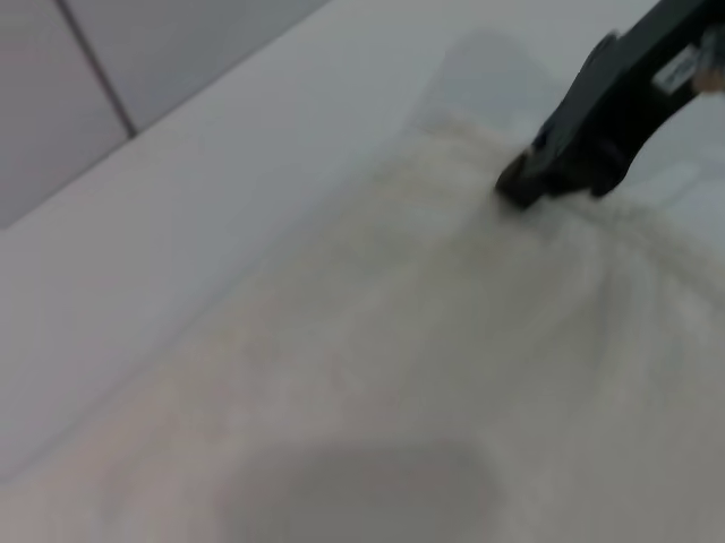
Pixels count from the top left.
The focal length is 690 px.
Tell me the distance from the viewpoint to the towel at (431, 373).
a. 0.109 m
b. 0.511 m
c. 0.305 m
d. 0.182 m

c.

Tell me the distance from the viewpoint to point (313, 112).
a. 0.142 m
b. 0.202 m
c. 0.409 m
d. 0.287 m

c.

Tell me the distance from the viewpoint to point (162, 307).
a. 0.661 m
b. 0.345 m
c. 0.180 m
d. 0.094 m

b.

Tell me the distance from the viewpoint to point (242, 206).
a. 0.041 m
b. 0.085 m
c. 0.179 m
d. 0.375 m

d.

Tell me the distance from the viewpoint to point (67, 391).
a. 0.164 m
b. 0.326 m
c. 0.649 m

b.

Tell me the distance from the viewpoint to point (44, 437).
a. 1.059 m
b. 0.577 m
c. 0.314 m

c.

